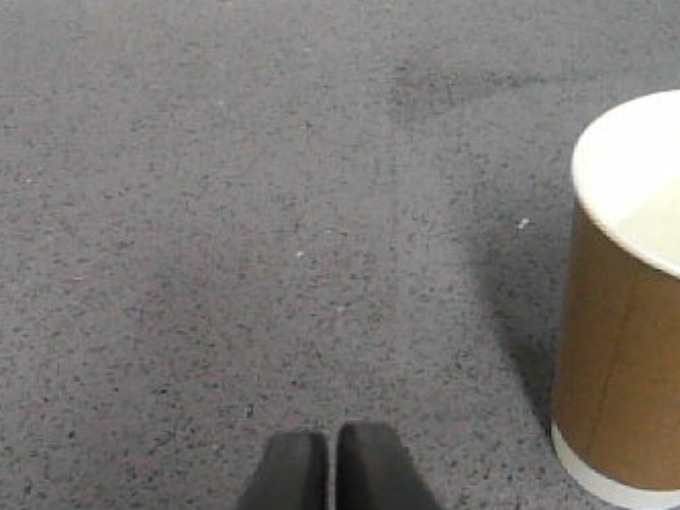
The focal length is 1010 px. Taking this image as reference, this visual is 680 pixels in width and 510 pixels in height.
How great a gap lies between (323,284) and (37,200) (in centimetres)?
14.8

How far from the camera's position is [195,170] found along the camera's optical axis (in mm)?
499

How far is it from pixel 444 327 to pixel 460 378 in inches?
1.11

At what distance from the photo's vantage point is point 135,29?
0.591 meters

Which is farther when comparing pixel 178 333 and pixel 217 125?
pixel 217 125

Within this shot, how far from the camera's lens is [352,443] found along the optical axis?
11.2cm

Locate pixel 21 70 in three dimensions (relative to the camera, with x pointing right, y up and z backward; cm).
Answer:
(-17.9, 10.4, -55.9)

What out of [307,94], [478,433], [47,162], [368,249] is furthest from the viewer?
[307,94]

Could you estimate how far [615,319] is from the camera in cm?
30.2

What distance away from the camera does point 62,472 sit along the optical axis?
370 mm

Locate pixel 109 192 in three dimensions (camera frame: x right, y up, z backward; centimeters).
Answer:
(-11.2, 3.0, -48.6)

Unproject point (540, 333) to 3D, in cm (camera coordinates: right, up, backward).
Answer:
(8.4, -3.3, -42.3)

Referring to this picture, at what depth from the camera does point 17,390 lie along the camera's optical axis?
397mm

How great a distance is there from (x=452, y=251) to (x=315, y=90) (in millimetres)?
144

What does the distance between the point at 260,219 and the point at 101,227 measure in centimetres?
7.4

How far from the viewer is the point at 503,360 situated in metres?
0.413

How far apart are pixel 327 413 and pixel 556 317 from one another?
0.111 m

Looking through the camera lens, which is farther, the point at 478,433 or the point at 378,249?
the point at 378,249

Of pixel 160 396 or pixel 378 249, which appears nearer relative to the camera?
pixel 160 396

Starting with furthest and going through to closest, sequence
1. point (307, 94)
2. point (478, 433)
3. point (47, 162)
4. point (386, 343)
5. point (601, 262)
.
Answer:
point (307, 94) > point (47, 162) > point (386, 343) > point (478, 433) > point (601, 262)

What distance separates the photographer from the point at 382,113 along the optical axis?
21.11 inches

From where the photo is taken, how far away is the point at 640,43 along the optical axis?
1.934ft

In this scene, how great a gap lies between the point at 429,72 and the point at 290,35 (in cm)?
8.8
